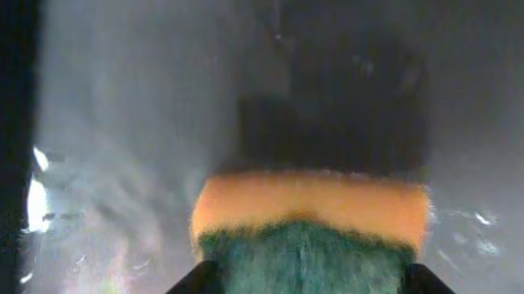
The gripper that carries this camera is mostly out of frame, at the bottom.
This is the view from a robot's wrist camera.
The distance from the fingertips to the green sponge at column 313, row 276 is 0.011 m.
